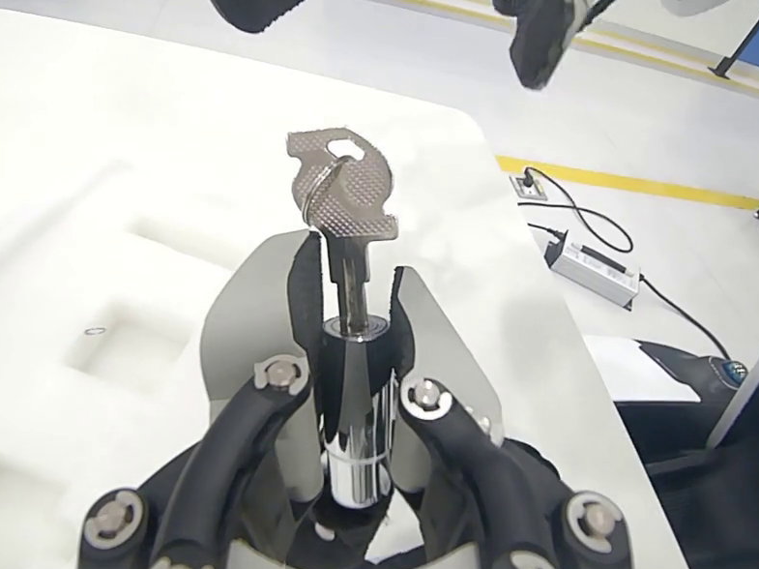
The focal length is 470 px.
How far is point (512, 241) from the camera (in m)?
0.46
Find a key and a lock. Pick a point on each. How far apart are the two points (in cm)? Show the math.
Key: pixel (342, 185), depth ≈ 11.2 cm
Lock: pixel (351, 429), depth ≈ 11.2 cm
Offset across the image ≈ 5.9 cm
Depth offset = 11.2 - 11.2 = 0.0 cm
Distance = √(offset across the image² + depth offset²) = √(5.9² + 0.0²) = 5.9 cm
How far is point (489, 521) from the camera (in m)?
0.06
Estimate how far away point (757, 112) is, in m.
2.97
